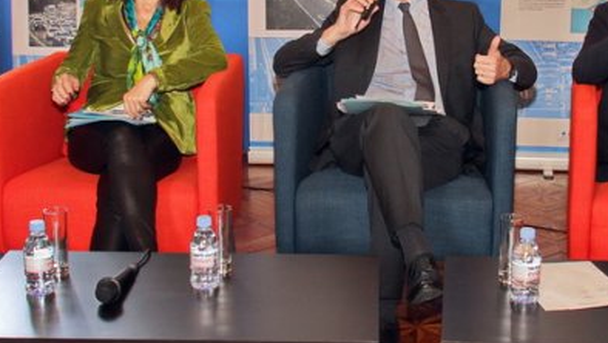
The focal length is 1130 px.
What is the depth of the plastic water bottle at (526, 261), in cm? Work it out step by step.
Endpoints: (527, 225), (521, 306)
True size ~ 16.8 cm
Size in pixels = sqrt((527 - 521)**2 + (306 - 225)**2) = 81 px
Distance from the camera = focal length * true size / size in pixels = 1130 * 16.8 / 81 = 234.4 cm
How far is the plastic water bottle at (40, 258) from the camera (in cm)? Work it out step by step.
Endpoints: (35, 218), (42, 297)
True size ~ 16.5 cm
Size in pixels = sqrt((42 - 35)**2 + (297 - 218)**2) = 79 px
Distance from the camera = focal length * true size / size in pixels = 1130 * 16.5 / 79 = 236.0 cm
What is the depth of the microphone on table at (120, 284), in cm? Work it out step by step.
Endpoints: (94, 291), (152, 255)
True size ~ 13.9 cm
Size in pixels = sqrt((152 - 94)**2 + (291 - 255)**2) = 68 px
Distance from the camera = focal length * true size / size in pixels = 1130 * 13.9 / 68 = 231.0 cm
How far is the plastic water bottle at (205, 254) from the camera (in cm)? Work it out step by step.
Endpoints: (205, 214), (205, 294)
True size ~ 17.0 cm
Size in pixels = 294 - 214 = 80 px
Distance from the camera = focal length * true size / size in pixels = 1130 * 17.0 / 80 = 240.1 cm
